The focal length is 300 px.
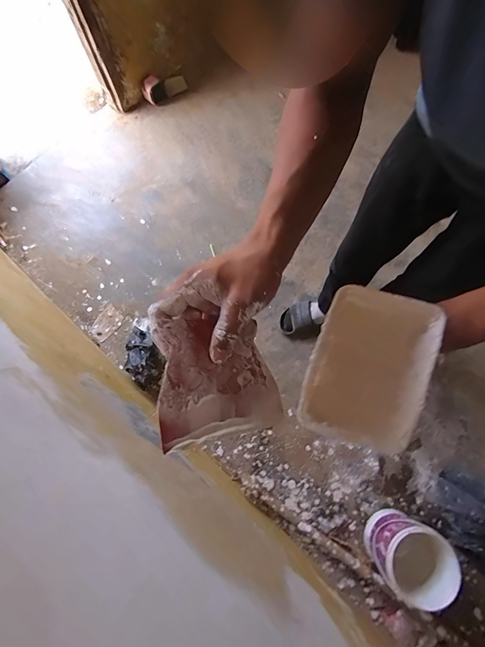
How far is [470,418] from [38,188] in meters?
1.914

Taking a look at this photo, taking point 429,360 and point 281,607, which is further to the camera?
point 281,607

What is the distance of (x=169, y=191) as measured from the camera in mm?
1326

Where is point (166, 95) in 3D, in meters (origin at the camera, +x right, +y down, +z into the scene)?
(-0.363, -1.092, 1.450)

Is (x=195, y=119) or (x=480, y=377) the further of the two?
(x=195, y=119)

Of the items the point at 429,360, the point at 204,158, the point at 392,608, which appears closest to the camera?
the point at 429,360

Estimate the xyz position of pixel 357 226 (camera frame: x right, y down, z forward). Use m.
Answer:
(0.246, -0.208, 0.649)

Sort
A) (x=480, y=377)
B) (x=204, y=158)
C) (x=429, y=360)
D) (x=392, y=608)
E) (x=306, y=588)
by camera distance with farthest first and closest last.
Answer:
1. (x=204, y=158)
2. (x=480, y=377)
3. (x=392, y=608)
4. (x=306, y=588)
5. (x=429, y=360)

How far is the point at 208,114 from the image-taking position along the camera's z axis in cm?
138.4

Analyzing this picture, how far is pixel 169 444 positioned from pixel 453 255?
60.6 cm

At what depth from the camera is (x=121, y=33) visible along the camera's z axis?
123.5 centimetres

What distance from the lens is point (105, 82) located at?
4.196 ft

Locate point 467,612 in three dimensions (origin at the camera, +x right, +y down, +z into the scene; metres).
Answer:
(0.645, 0.826, 0.868)

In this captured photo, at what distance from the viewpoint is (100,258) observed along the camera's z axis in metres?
1.214

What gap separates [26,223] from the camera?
1.242 metres

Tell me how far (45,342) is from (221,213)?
87.3 centimetres

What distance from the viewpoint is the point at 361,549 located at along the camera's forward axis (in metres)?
0.935

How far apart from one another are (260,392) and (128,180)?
4.435 ft

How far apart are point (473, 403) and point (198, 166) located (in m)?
1.446

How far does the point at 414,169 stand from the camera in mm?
490

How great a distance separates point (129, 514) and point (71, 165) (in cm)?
142.5

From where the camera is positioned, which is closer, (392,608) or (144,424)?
(144,424)

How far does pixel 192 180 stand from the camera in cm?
133.8
